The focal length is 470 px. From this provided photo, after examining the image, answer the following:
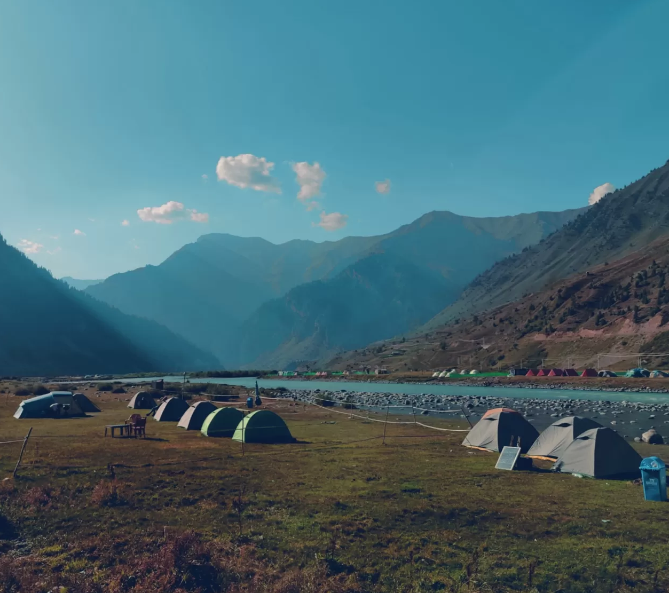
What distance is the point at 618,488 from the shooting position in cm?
1603

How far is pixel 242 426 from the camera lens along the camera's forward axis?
2595 cm

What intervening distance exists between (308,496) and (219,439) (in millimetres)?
13513

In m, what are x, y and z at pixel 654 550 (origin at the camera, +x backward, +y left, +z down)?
(-10.51, -7.09, 5.65)

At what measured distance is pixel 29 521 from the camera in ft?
39.9

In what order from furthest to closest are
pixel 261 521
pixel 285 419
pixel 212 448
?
pixel 285 419 → pixel 212 448 → pixel 261 521

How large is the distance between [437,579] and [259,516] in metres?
5.38

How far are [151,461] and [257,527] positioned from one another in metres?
9.54

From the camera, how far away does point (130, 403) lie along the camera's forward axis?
46.6 m

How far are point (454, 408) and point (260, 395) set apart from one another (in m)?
27.2

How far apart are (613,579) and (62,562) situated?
11082 millimetres

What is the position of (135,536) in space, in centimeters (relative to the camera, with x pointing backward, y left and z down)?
(-1119, 470, 570)

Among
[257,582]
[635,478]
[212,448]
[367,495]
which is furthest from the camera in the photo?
[212,448]

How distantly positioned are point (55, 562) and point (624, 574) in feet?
37.7

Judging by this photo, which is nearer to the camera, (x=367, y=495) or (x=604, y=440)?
(x=367, y=495)

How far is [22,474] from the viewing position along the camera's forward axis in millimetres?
16442

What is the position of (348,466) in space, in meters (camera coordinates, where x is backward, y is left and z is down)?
(-19.43, -0.57, 7.03)

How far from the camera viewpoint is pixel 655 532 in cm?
1157

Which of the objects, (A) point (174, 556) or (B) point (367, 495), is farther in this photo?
(B) point (367, 495)

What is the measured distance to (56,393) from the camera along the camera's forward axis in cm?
4007

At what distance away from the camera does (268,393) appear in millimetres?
72340

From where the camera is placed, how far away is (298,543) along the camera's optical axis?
1088cm

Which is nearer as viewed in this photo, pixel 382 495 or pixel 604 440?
pixel 382 495
